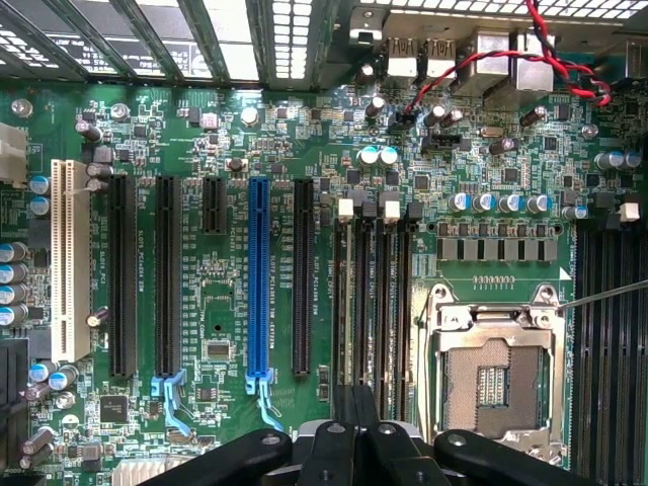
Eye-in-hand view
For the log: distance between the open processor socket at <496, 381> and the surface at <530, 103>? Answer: 0.141 metres
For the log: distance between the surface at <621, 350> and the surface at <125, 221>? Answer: 0.253 metres
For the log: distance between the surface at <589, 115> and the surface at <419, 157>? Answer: 0.093 metres
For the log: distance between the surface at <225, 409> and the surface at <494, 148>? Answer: 0.182 metres
